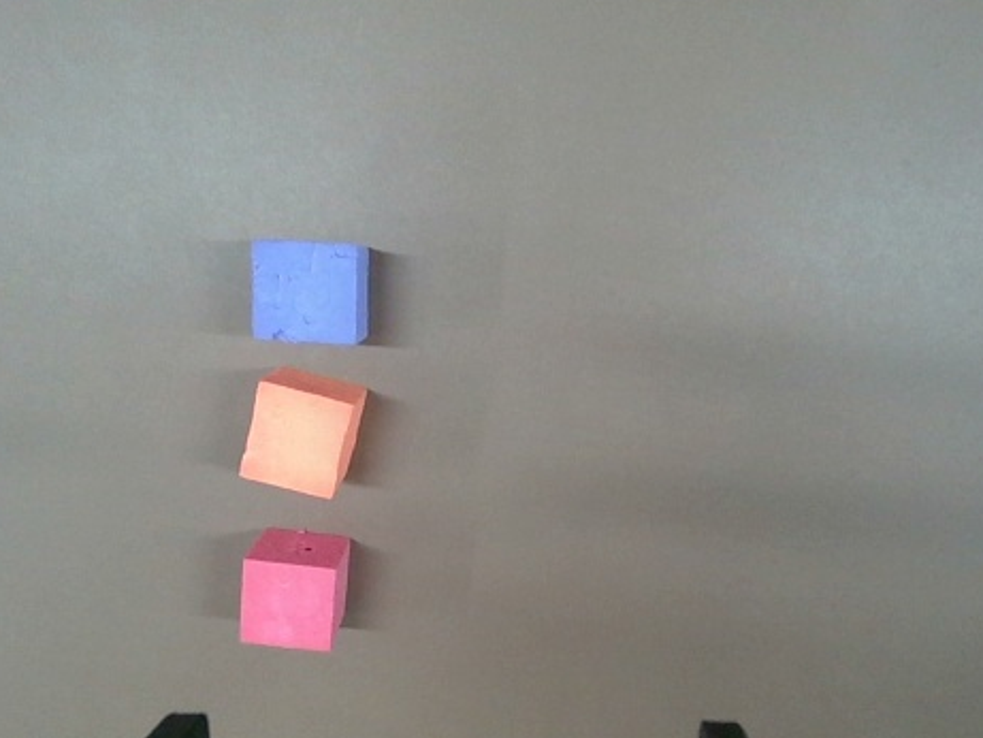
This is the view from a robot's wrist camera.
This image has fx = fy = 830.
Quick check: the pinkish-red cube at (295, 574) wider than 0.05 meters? yes
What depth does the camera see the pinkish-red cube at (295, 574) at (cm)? The pinkish-red cube at (295, 574) sits about 52.9 centimeters away.
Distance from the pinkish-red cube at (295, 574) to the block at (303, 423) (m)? Best guess: 0.099 meters.
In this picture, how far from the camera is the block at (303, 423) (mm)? About 508 millimeters.
